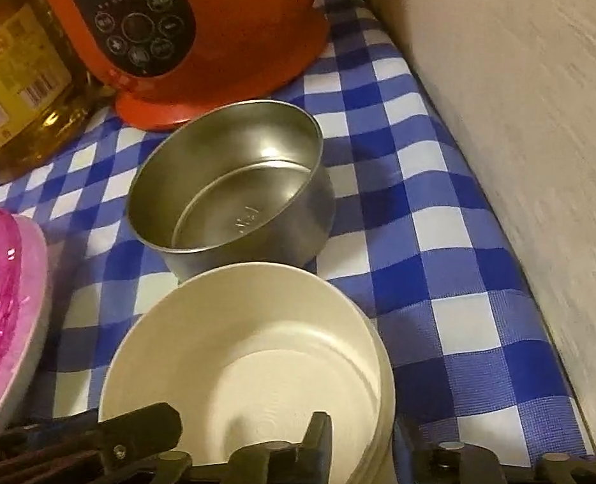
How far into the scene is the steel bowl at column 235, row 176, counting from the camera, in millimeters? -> About 311 mm
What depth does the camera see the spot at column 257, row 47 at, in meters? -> About 0.340 m
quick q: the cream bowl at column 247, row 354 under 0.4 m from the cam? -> Yes
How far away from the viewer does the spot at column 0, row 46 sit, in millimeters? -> About 332 mm
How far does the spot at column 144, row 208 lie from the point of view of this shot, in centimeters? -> About 26.9 cm
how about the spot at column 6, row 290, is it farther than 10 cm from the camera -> Yes
